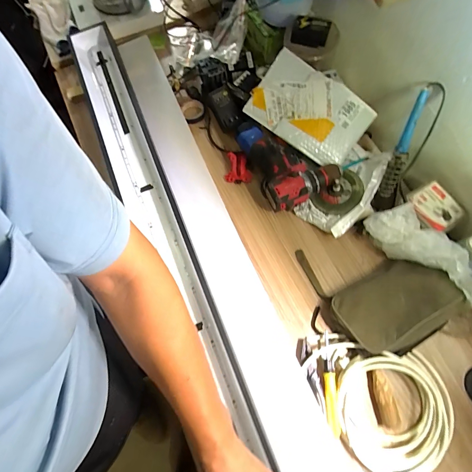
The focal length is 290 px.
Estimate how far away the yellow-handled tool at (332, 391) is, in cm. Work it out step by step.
Edges: (324, 332), (336, 438)
True span across the line of sight ≈ 17.8 cm
Span in pixels = √((336 − 324)² + (438 − 332)²) = 107 px
Distance from the camera = focal length × true span / span in pixels = 290 × 17.8 / 107 = 48.2 cm
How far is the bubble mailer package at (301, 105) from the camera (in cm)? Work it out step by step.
Edges: (264, 76), (357, 142)
True span across the line of sight ≈ 22.7 cm
Span in pixels = √((357 − 264)² + (142 − 76)²) = 114 px
Distance from the camera = focal length × true span / span in pixels = 290 × 22.7 / 114 = 57.7 cm
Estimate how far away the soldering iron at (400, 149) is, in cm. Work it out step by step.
Edges: (428, 89), (383, 197)
True span across the line of sight ≈ 21.4 cm
Span in pixels = √((428 − 383)² + (197 − 89)²) = 117 px
Distance from the camera = focal length × true span / span in pixels = 290 × 21.4 / 117 = 53.0 cm
